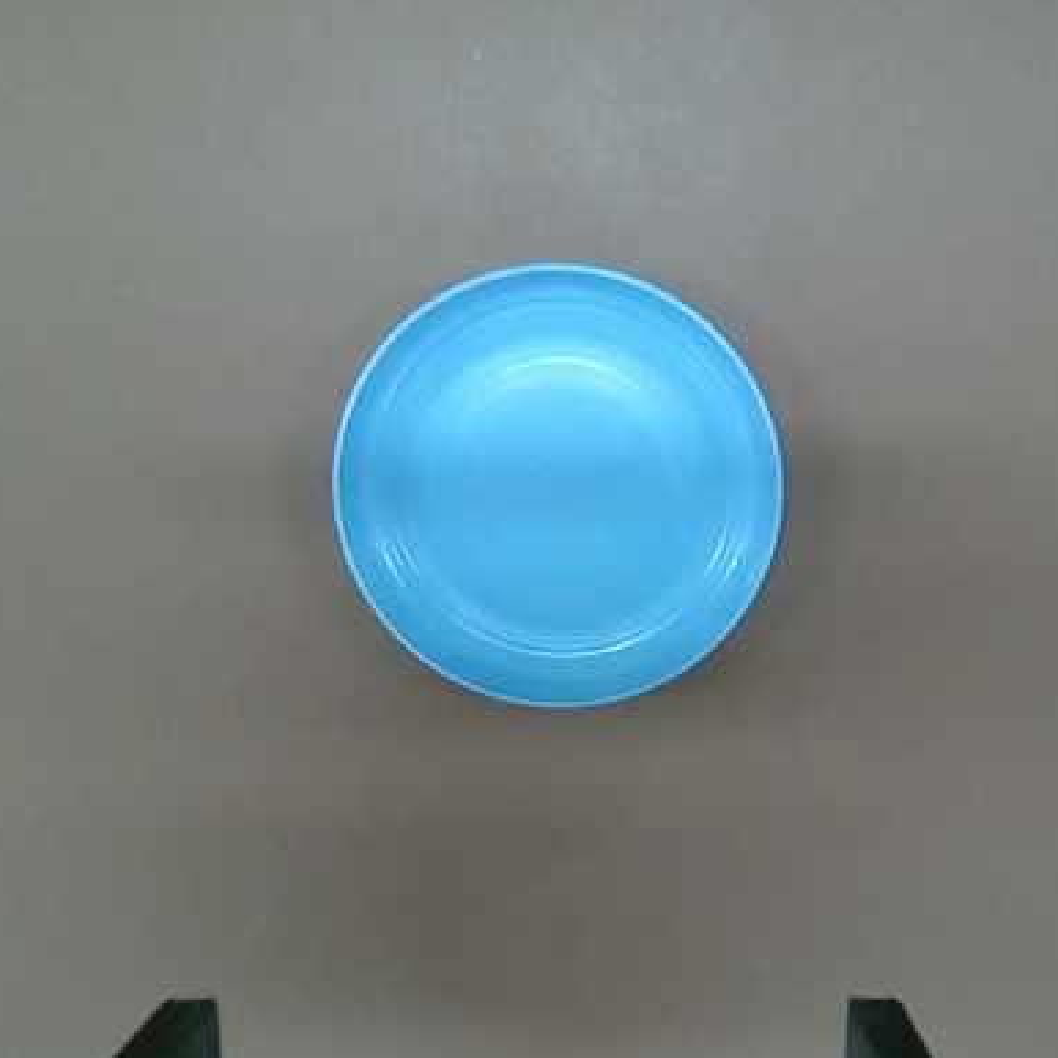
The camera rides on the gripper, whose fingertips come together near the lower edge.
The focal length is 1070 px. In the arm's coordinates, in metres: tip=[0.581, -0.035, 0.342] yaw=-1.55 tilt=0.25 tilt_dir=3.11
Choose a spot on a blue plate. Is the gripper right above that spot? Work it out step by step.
Blue plate: pixel (555, 486)
Spot straight below the gripper: (589, 507)
Offset right in the image ≈ -0.015 m
Offset up in the image ≈ 0.009 m
Image right, in the arm's axes = (cos(yaw), sin(yaw)) = (cos(-1.55), sin(-1.55)) = (0.021, -1.000)
Image up, in the arm's axes = (-sin(yaw), cos(yaw)) = (1.000, 0.021)
Move = offset right · image right + offset up · image up = -0.015 · (0.021, -1.000) + 0.009 · (1.000, 0.021) = (0.009, 0.015) m
New position = tip + move = (0.581, -0.035) + (0.009, 0.015) = (0.590, -0.020) m
Distance to move = √(0.009² + 0.015²) = 0.017 m
Lined up (within 0.02 m)? 0.017 < 0.02, so yes
